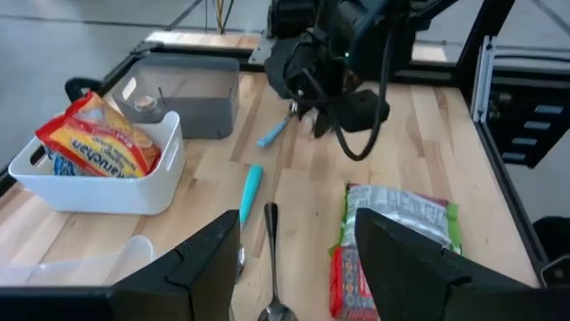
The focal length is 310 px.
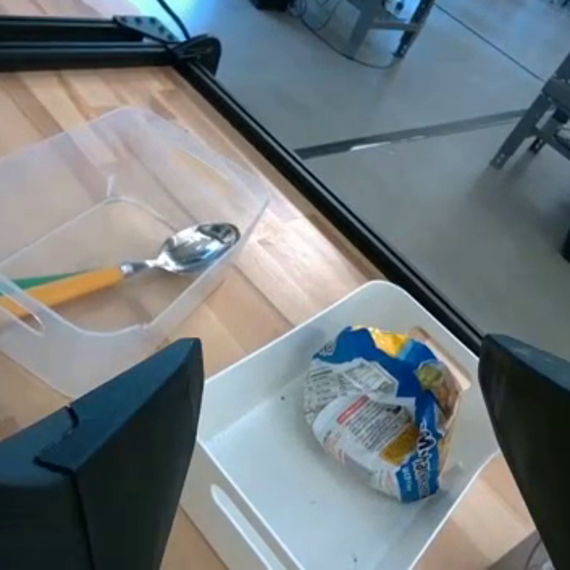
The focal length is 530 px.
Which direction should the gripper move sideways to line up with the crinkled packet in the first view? left
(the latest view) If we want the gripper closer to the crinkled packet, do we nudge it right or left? right
